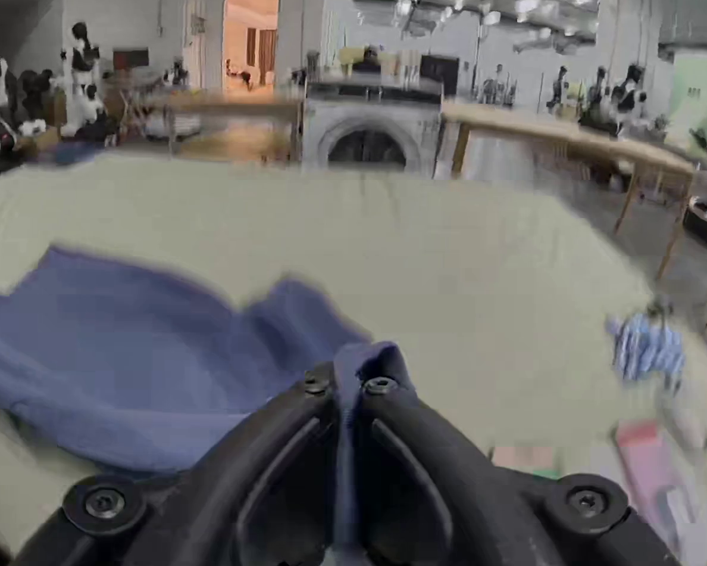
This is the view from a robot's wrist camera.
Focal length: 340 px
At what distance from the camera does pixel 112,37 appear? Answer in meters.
3.392 m

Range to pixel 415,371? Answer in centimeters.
38.3 cm

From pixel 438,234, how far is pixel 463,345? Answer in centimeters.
30.9 cm

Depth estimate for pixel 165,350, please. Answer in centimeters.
35.7 cm

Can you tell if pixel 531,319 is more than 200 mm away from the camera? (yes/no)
yes

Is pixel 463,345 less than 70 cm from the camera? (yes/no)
yes

